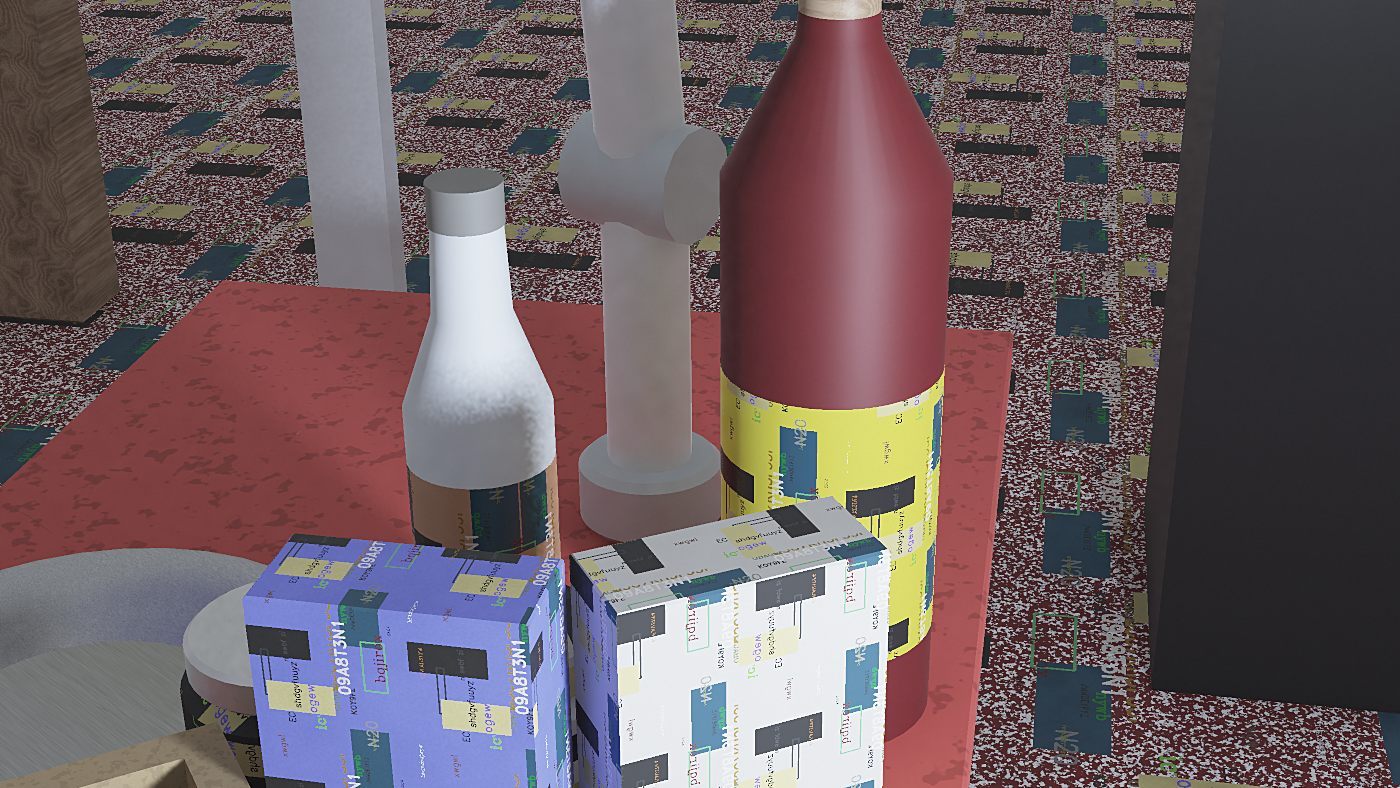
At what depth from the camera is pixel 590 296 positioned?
2803 millimetres

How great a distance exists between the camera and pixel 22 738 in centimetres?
79.6

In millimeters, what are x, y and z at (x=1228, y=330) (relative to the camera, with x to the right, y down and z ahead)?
(468, -56, 1715)

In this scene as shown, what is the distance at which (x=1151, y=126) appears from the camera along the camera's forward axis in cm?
349.9

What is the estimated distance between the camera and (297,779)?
56.7 centimetres

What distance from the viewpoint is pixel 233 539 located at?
951mm

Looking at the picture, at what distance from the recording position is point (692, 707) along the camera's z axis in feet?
1.860

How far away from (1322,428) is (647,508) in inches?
39.32

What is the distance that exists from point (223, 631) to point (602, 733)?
6.21 inches

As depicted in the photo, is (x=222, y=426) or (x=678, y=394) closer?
(x=678, y=394)

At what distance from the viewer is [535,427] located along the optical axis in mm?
756

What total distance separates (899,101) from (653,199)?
0.607 feet

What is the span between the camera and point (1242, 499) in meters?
1.782

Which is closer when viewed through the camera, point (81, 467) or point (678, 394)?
point (678, 394)

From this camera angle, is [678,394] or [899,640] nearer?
[899,640]

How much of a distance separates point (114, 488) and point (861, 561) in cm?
55.4

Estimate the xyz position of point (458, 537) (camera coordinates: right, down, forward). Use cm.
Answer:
(-9.5, 5.7, 76.4)
